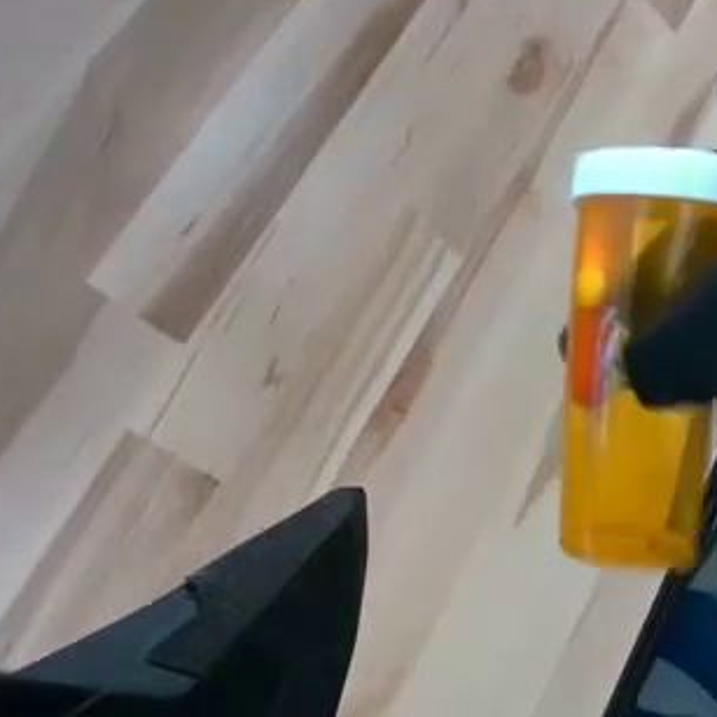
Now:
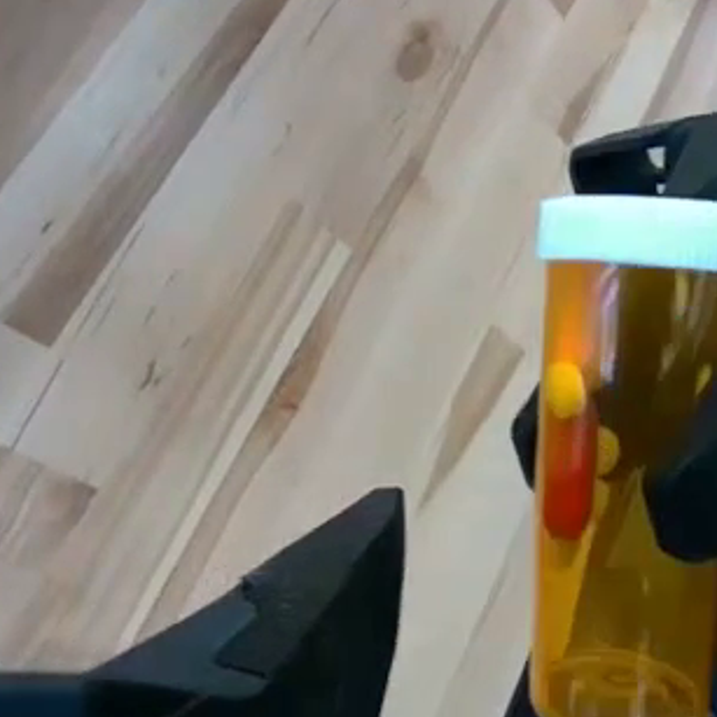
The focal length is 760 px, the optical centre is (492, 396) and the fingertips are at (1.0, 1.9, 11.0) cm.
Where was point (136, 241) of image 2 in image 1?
[266, 245]
